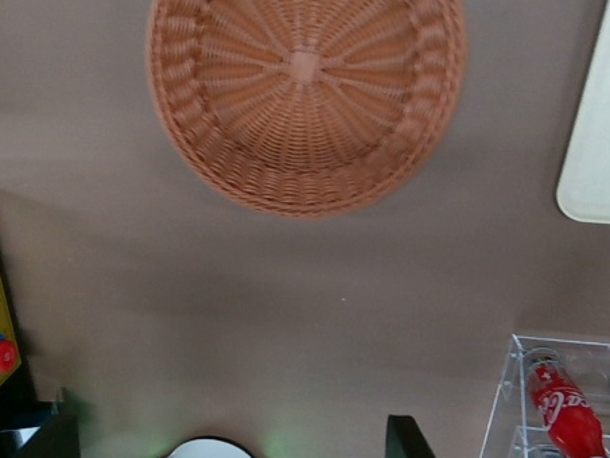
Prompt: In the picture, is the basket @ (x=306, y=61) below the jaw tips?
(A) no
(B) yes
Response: A

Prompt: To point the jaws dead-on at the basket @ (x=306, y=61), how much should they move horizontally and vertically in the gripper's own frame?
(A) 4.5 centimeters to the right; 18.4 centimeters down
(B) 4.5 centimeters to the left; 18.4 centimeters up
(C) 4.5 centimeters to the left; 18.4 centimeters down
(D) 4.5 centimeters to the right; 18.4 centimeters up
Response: D

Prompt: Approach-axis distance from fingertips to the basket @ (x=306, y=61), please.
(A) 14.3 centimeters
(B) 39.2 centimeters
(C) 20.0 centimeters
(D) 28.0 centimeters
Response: B

